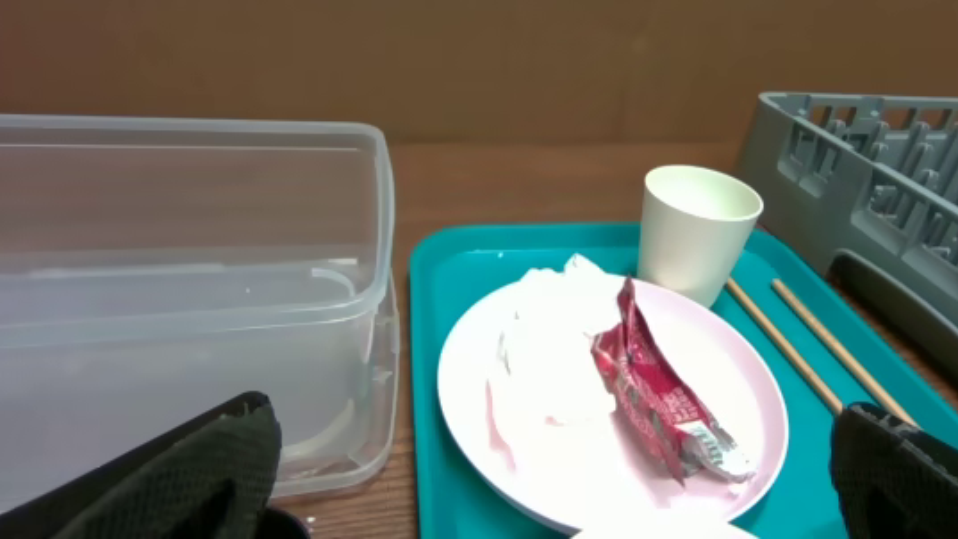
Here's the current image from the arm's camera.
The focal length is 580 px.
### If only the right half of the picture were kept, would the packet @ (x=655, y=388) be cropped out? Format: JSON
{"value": "no"}

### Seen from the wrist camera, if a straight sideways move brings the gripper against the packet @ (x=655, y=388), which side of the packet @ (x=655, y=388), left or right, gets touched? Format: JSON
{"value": "left"}

